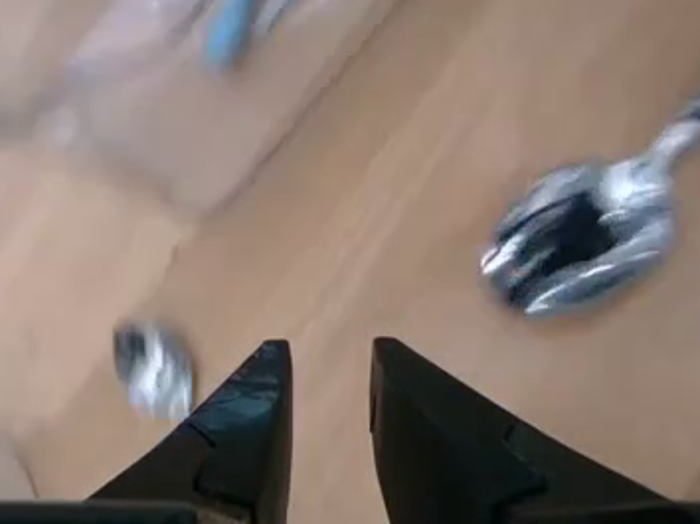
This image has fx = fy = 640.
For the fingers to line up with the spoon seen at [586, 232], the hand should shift 9cm right.
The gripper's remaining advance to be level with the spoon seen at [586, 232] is 9cm.
